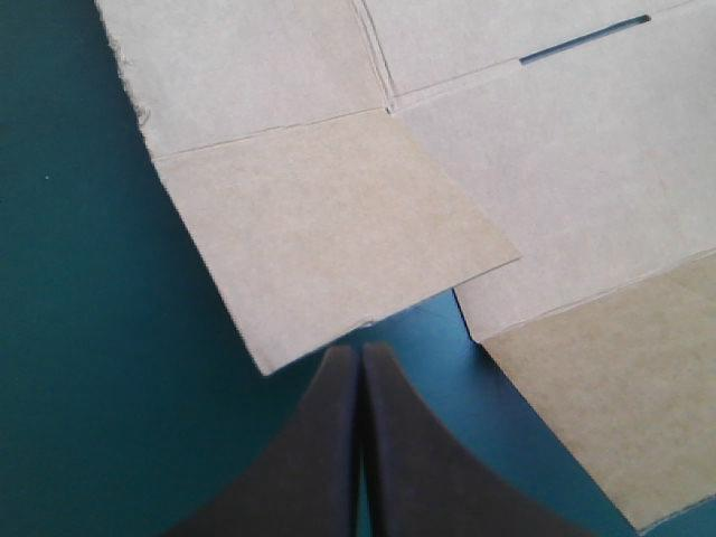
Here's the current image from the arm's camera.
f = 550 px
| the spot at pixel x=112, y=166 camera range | 228 millimetres |
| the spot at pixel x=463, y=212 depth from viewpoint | 198 millimetres |
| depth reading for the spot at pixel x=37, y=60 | 228 millimetres |
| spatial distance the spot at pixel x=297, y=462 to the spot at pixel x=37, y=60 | 221 millimetres |
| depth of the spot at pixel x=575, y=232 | 233 millimetres |
